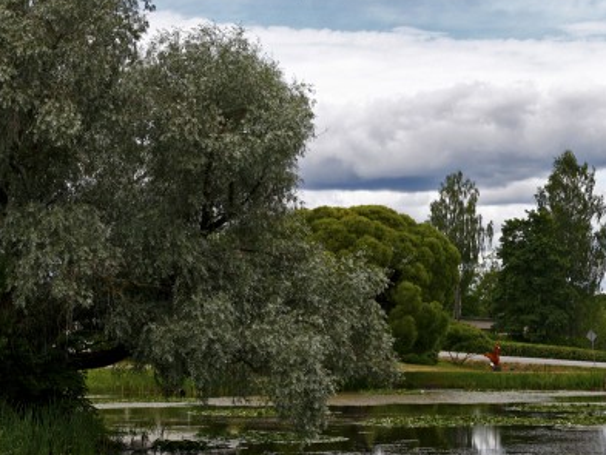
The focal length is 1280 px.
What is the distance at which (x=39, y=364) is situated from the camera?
75.4 feet

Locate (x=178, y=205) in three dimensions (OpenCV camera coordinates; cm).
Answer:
(-225, -39, 2303)

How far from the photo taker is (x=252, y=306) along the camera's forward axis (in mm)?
23085

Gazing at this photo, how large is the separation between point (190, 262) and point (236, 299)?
4.39ft

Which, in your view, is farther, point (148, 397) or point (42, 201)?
point (148, 397)

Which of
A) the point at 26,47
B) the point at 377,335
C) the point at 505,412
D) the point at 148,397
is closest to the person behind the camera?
the point at 26,47

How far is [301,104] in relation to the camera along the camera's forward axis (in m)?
23.9

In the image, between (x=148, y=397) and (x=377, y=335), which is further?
(x=148, y=397)

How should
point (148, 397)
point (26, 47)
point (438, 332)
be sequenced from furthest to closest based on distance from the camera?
point (438, 332), point (148, 397), point (26, 47)

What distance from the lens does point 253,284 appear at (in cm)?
2334

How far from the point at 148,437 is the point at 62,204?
9.07 metres

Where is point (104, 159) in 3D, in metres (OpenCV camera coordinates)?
(-3.49, -1.19, 22.44)

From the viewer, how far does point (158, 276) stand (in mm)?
22741

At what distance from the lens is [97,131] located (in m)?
21.7

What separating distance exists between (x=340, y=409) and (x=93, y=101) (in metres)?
20.7

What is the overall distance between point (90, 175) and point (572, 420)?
1761 centimetres

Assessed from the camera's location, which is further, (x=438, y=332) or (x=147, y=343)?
(x=438, y=332)

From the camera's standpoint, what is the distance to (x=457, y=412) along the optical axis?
3845cm

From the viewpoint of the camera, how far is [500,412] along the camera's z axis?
3879 centimetres

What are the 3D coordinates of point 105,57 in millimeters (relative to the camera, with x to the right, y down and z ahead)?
(-3315, -2848, 21494)

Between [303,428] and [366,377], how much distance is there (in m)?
3.28

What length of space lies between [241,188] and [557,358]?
5305 cm

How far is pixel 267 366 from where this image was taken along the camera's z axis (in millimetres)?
22049
